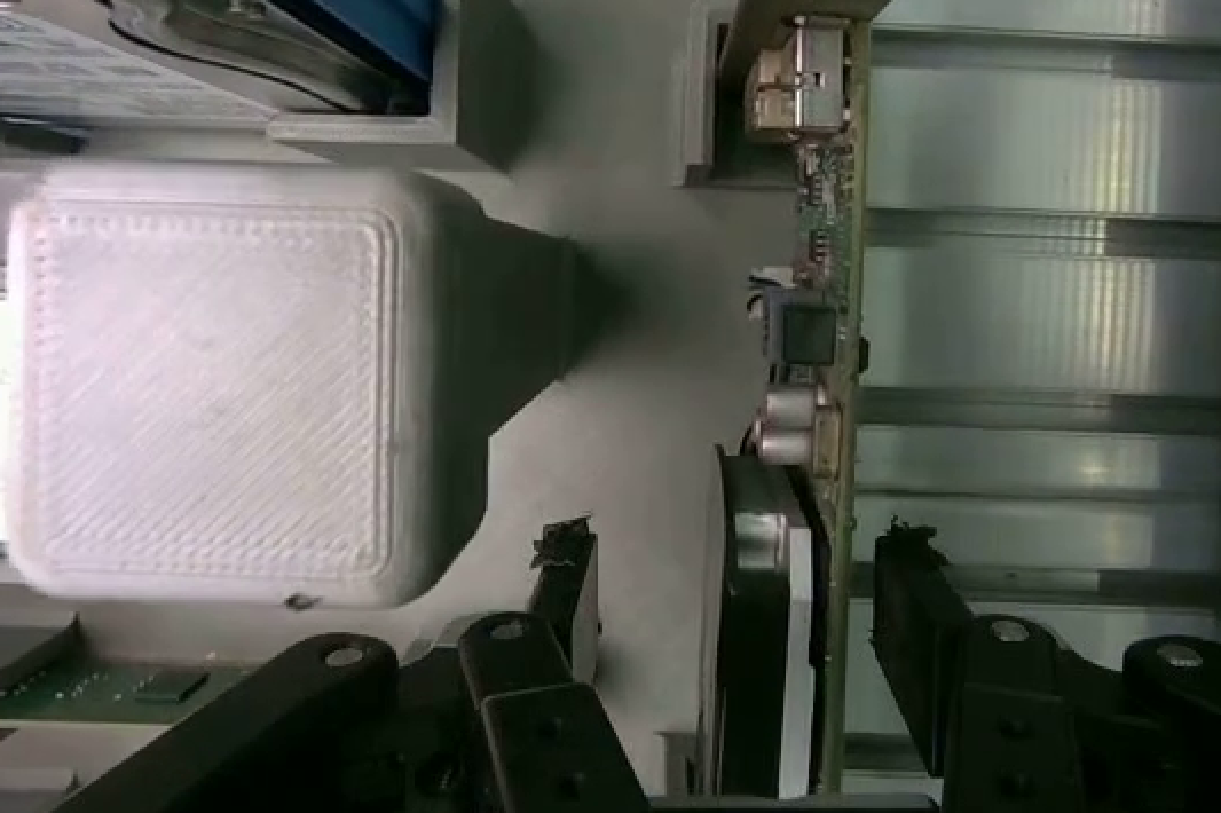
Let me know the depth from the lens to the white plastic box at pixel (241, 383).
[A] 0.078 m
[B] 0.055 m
B
